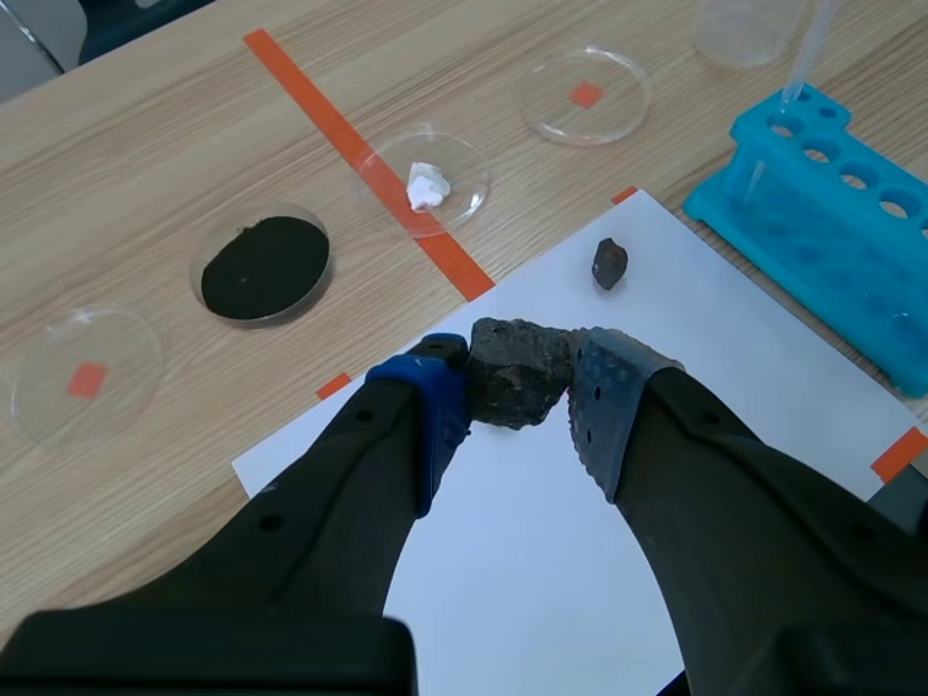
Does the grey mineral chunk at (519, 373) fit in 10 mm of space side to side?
No

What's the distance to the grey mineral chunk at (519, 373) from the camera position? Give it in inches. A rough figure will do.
Looks like 5 in.

